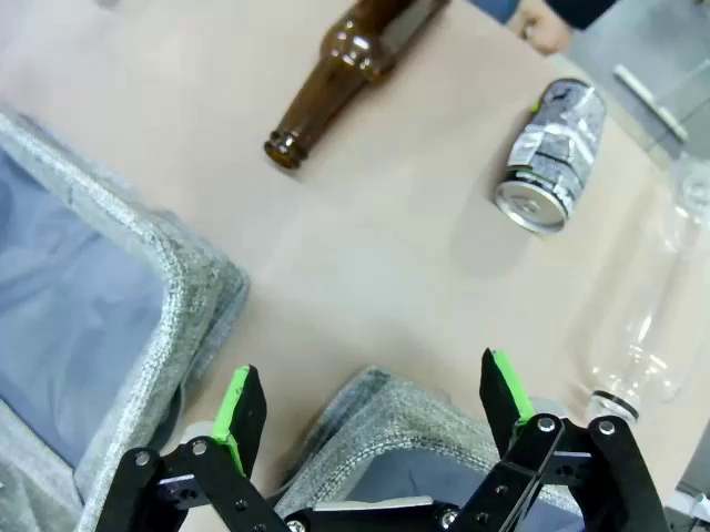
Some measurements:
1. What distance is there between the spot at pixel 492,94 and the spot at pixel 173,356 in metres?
0.280 m
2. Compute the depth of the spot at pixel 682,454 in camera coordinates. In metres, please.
0.282 m
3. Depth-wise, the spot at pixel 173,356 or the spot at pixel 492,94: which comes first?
The spot at pixel 173,356
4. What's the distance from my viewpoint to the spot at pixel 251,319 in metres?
0.245 m
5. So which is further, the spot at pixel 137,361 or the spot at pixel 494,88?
The spot at pixel 494,88
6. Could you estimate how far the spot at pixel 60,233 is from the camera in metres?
0.226 m
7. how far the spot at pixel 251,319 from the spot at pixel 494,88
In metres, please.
0.248 m
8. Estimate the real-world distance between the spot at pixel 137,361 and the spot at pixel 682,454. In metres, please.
0.489 m
